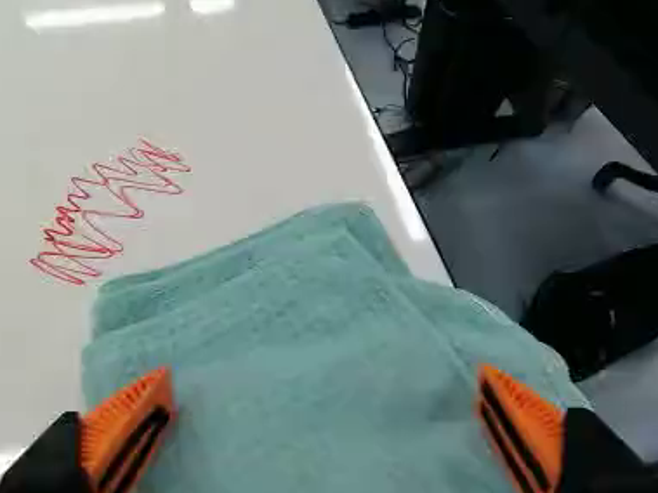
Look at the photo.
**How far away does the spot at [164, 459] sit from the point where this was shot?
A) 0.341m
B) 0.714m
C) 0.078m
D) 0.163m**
D)

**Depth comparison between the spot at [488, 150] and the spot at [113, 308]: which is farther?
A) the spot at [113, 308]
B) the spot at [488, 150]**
B)

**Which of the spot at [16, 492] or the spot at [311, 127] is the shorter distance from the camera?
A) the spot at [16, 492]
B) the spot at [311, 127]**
A)

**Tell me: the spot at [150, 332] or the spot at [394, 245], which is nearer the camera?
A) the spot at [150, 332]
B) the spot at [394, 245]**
A)

